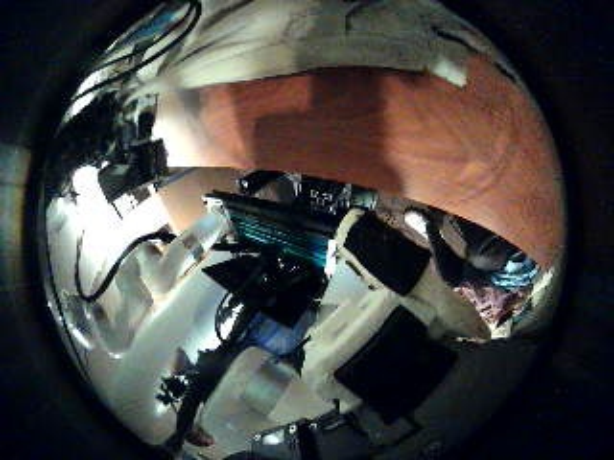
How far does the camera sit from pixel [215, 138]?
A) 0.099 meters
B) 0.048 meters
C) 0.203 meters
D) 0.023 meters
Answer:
C) 0.203 meters
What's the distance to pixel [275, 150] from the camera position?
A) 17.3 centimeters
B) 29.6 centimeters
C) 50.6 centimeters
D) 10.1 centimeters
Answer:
A) 17.3 centimeters
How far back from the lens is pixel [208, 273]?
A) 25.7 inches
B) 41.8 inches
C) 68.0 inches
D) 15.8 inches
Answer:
D) 15.8 inches
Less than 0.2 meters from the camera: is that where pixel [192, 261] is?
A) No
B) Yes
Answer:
A) No
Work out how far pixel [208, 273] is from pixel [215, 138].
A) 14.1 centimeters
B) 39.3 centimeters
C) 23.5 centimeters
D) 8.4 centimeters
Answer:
B) 39.3 centimeters
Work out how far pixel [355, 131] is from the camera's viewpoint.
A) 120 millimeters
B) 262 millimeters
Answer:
A) 120 millimeters
